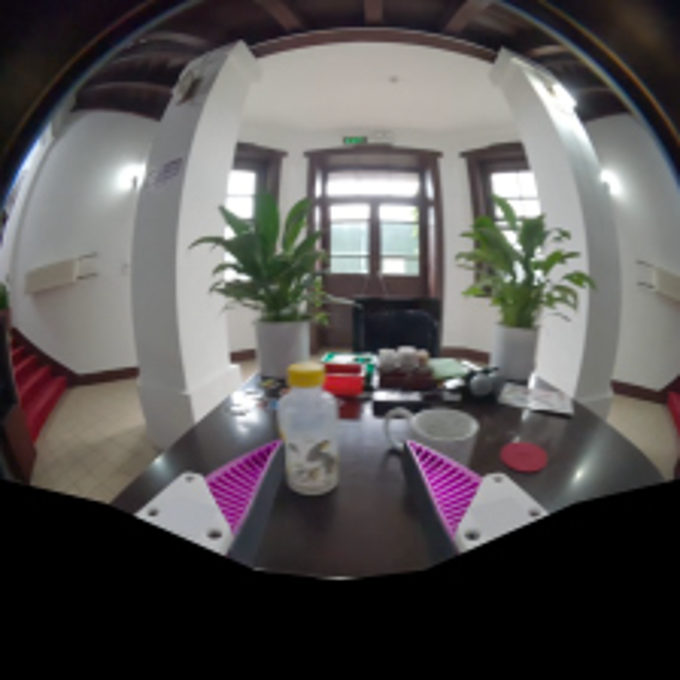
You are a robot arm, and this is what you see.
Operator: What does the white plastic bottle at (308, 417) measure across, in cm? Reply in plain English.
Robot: Measured across, the white plastic bottle at (308, 417) comes to 6.0 centimetres.
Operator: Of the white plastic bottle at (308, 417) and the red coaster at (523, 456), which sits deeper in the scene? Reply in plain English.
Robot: Seen from the camera, of the white plastic bottle at (308, 417) and the red coaster at (523, 456) the further one is the red coaster.
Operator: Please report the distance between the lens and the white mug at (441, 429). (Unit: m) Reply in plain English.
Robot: The white mug at (441, 429) lies at roughly 0.359 metres from the camera.
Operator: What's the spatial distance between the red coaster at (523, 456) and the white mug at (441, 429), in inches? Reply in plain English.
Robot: The real-world distance between the red coaster at (523, 456) and the white mug at (441, 429) is approximately 6.3 inches.
